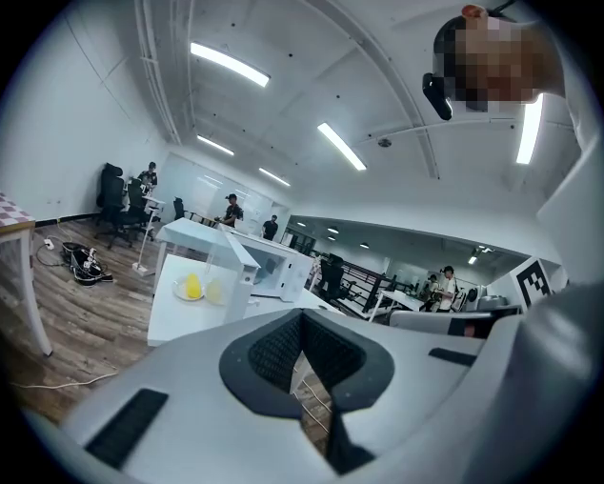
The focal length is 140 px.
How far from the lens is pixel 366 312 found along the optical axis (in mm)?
3042

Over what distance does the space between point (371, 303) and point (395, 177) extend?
3107 millimetres

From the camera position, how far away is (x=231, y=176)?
4.80 metres

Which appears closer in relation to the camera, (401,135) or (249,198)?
(401,135)

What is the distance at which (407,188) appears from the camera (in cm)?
278.0

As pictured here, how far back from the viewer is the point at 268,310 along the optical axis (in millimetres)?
564

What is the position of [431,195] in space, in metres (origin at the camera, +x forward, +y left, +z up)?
(2.368, -2.743, 0.968)

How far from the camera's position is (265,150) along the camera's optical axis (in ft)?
14.84

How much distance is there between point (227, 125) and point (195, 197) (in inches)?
104.99

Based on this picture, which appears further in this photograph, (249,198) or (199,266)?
(249,198)

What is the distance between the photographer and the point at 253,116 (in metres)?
3.06

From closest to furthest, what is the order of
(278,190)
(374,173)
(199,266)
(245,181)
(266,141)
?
(199,266), (374,173), (266,141), (245,181), (278,190)

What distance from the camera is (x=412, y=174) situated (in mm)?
2688

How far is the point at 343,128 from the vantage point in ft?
8.49

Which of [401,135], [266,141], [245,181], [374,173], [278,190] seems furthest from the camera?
[278,190]

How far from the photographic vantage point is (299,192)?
613.8cm

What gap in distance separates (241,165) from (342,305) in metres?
5.91

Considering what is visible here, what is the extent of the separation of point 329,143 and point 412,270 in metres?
4.42

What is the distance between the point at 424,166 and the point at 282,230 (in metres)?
5.16

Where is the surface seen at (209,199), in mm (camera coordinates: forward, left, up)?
(4470, 3300, 1500)

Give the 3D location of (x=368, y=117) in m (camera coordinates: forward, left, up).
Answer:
(2.051, -1.256, 2.343)

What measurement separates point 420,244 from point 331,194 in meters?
3.27
